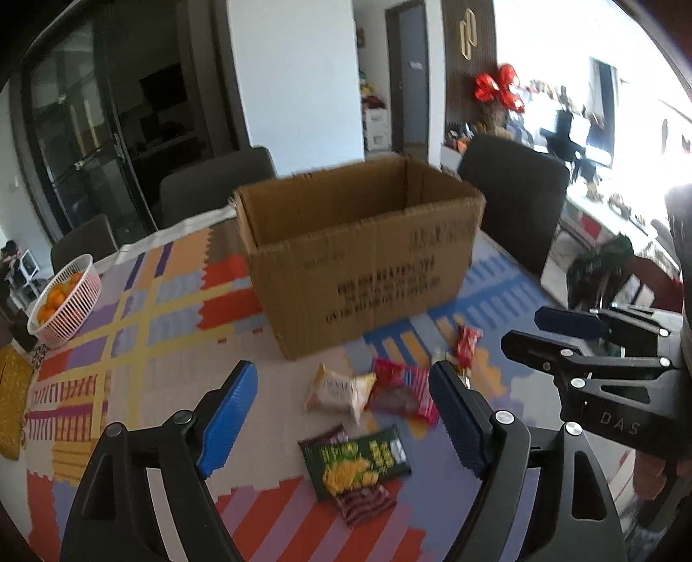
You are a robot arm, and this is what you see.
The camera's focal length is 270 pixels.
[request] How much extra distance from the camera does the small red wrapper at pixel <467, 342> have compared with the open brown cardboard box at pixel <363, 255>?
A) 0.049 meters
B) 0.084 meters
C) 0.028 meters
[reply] A)
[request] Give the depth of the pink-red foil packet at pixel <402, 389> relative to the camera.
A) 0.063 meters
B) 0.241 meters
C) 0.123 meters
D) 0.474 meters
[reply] B)
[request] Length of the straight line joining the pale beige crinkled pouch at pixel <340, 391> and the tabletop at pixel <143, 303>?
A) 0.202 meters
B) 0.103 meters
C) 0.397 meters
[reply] C)
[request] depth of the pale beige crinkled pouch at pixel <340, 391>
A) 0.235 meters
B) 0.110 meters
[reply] A)
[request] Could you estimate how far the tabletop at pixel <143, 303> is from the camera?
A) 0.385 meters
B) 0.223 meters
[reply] A)
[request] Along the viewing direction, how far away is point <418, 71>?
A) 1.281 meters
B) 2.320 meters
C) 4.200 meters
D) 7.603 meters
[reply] B)
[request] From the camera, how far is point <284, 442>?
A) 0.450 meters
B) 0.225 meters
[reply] B)
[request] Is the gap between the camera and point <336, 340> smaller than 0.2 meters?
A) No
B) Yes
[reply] A)
